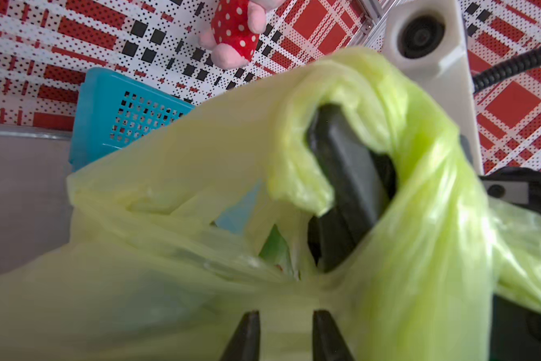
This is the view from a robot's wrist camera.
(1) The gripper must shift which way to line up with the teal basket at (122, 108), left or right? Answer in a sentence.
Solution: For the teal basket, it's left.
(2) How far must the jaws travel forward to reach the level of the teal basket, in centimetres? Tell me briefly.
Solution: 35.5 centimeters forward.
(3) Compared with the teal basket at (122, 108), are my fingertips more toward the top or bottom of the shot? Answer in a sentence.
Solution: The fingertips are closer to the bottom edge than the teal basket at (122, 108).
